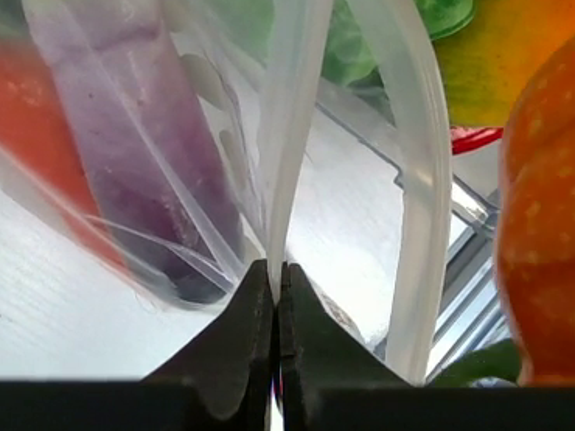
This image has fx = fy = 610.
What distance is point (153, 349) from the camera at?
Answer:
12.5 inches
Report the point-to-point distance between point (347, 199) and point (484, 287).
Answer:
6.8 inches
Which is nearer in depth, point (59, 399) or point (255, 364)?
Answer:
point (59, 399)
